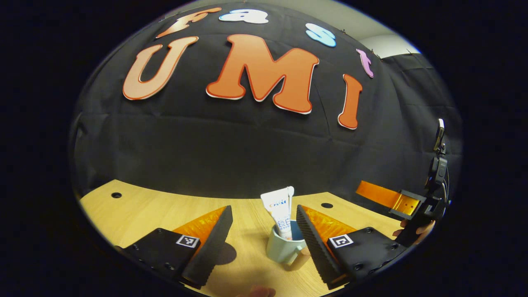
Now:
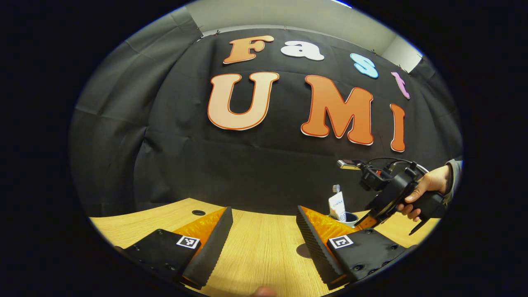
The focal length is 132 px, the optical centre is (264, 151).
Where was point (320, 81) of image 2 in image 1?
[246, 39]
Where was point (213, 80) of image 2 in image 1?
[138, 54]
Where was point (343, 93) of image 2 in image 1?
[276, 52]
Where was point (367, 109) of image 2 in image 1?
[308, 72]
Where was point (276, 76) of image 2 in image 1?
[195, 39]
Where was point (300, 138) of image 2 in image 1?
[208, 103]
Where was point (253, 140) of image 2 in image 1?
[155, 109]
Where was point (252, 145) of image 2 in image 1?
[154, 115]
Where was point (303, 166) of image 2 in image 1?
[208, 136]
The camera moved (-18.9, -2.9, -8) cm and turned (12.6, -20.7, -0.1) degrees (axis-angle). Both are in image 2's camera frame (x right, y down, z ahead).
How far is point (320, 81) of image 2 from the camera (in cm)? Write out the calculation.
In image 1: (246, 39)
Lens distortion: too large to triangulate
Estimated depth ≈ 49.8 cm
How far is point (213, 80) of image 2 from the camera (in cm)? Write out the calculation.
In image 1: (138, 54)
Lens distortion: too large to triangulate
Estimated depth ≈ 54.1 cm
